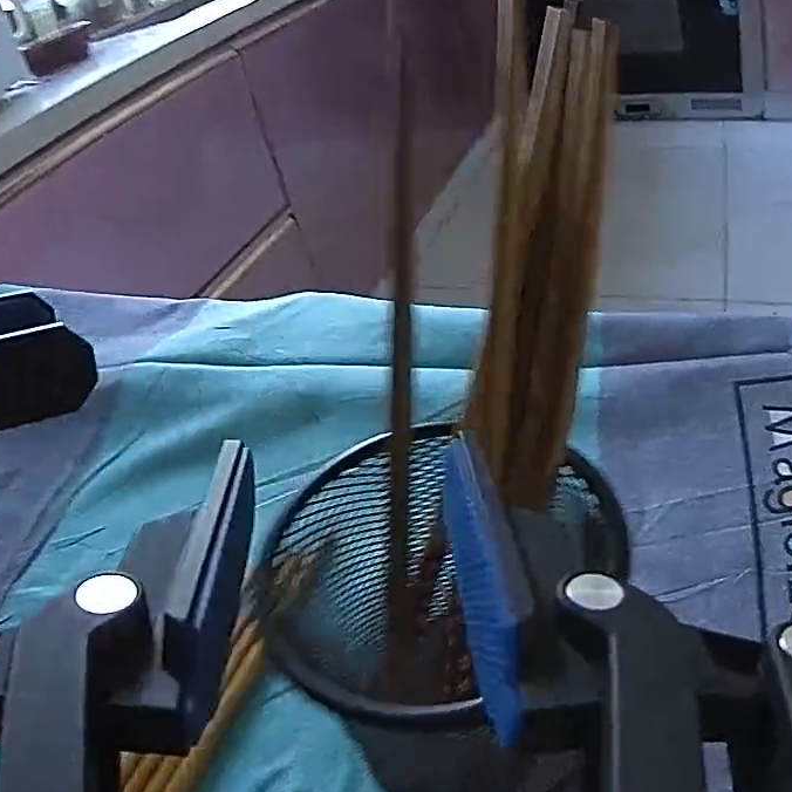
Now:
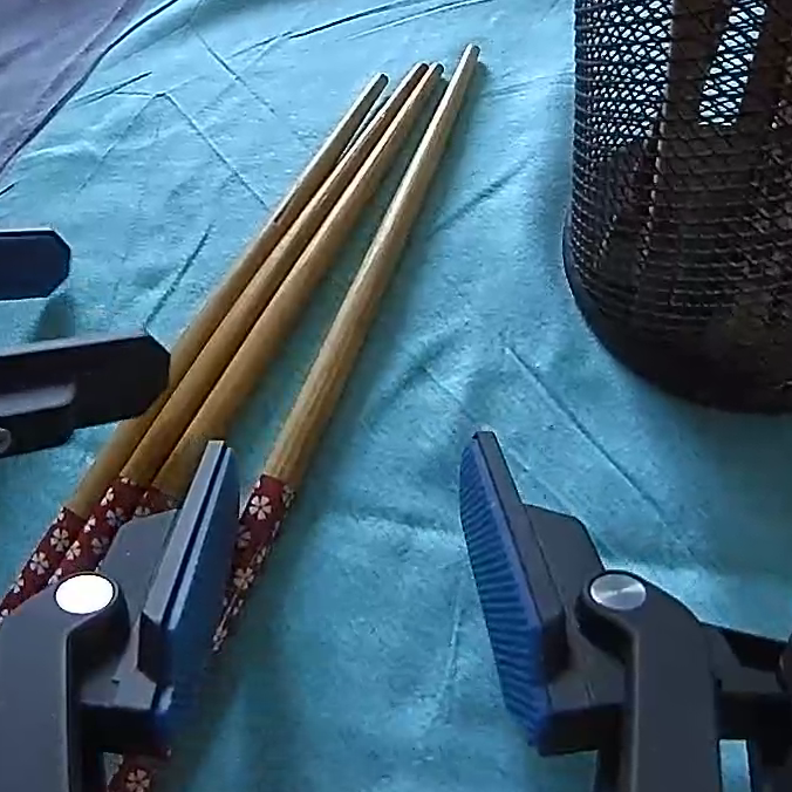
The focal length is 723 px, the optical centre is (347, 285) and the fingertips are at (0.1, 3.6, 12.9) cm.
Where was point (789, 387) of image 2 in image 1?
out of view
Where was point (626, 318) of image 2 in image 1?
[381, 769]
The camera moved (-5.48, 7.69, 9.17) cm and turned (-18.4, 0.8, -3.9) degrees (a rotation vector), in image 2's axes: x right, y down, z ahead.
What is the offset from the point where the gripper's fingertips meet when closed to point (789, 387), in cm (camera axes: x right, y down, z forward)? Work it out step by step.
Same point in image 1: out of view, so can't triangulate
Depth by eye ≈ 11.7 cm
Right of the camera ≈ 8.3 cm
Down from the camera ≈ 1.9 cm
From the fingertips = (right, down, depth) - fingertips = (8.3, 1.9, 11.7) - (0.1, 3.6, 12.9) = (8.2, -1.7, -1.2) cm
Between the fingers? no
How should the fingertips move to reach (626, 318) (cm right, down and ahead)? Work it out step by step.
Same point in image 1: (381, 769)
Lens distortion: noticeable, but triangulation still works here
Without the rotation = (381, 769) rotated by (18.4, -0.8, 3.9) degrees = (346, 485)
Shift in x = 346 - 626 = -280 px
Pixels from centre = 346 - 347 = -1 px
Depth = (focal length × move right - pixels from centre × move ahead) / shift = (723 × (-5.48) - (-1) × 9.17) / (-280) = (-3962.04 - (-9.17)) / (-280) = -3952.87 / (-280) = 14.1 cm
Right of the camera ≈ 5.7 cm
Down from the camera ≈ 0.7 cm
From the fingertips = (right, down, depth) - fingertips = (5.7, 0.7, 14.1) - (0.1, 3.6, 12.9) = (5.6, -2.9, 1.2) cm
Between the fingers? no
